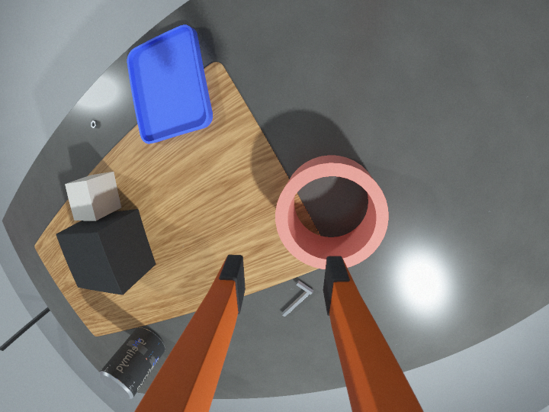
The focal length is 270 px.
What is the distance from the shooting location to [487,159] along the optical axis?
8.50 inches

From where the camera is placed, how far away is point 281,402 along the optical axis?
185.0cm

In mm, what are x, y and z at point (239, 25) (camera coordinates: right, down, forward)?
(-35, -183, 224)

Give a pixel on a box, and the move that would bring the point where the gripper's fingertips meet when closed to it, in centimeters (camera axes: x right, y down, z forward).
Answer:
[107, 252], offset (-19.1, 1.9, 12.9)

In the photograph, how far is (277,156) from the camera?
262 mm

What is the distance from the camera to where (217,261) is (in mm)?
313

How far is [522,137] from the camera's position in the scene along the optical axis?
19.7 centimetres

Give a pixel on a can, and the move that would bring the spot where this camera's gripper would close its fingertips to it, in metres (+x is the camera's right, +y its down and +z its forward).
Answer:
[133, 362], offset (-0.224, 0.211, 0.197)

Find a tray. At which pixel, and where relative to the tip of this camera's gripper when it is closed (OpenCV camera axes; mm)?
(169, 85), offset (-119, -163, 129)

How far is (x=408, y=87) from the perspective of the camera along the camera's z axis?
8.44 inches

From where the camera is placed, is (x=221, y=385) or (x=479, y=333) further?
(x=221, y=385)

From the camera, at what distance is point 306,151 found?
254mm

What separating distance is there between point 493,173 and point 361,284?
199mm

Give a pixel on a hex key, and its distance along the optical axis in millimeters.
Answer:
[300, 299], 303 millimeters

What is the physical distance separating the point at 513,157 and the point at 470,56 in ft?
0.40

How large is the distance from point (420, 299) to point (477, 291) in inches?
3.38

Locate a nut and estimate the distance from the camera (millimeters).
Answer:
(94,123), 290 millimeters

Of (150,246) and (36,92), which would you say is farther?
(36,92)

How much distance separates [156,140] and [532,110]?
43.1 centimetres

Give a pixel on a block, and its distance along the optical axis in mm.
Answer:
(93, 196), 269 mm

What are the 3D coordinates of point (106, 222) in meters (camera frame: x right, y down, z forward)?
(-0.202, 0.020, 0.274)

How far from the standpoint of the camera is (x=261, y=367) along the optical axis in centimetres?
37.0

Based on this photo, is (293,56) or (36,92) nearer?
(293,56)
